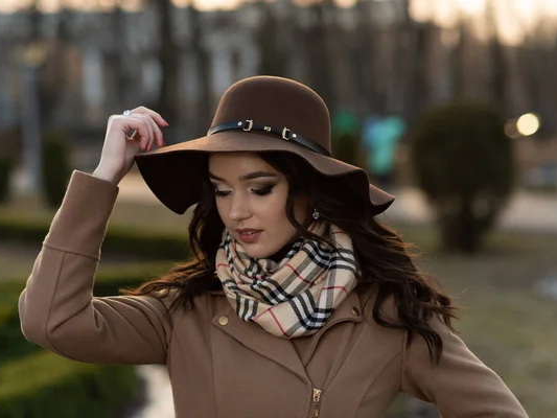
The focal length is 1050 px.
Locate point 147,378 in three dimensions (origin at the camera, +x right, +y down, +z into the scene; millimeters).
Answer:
(-833, 1083, 6662)

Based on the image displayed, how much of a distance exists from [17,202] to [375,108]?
16061 millimetres

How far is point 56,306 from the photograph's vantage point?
1989 mm

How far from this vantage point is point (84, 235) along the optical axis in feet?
6.59

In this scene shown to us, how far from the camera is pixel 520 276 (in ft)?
34.6

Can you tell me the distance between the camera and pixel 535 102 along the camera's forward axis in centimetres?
4097

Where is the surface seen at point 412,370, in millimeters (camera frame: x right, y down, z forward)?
(262, 316, 2050)

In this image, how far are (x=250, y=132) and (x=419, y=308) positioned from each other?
0.48 meters

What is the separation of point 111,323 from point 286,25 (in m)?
29.0

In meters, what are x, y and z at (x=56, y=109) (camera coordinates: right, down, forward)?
(-8.39, -3.78, 39.52)

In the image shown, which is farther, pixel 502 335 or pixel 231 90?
pixel 502 335

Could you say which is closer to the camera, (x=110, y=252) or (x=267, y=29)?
(x=110, y=252)

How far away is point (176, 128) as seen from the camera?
3615 cm

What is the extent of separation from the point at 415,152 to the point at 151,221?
5.45m

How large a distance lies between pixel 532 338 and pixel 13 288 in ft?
13.0

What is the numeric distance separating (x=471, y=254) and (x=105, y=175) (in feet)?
34.3

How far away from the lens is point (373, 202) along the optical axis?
2077 mm

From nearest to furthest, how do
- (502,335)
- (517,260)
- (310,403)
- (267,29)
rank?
(310,403)
(502,335)
(517,260)
(267,29)

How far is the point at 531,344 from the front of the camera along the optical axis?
7.30 meters

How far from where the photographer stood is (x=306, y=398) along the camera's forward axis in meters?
1.99

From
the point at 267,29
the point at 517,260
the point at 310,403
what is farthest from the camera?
the point at 267,29

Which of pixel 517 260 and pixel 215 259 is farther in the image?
pixel 517 260

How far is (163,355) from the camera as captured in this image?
2191mm
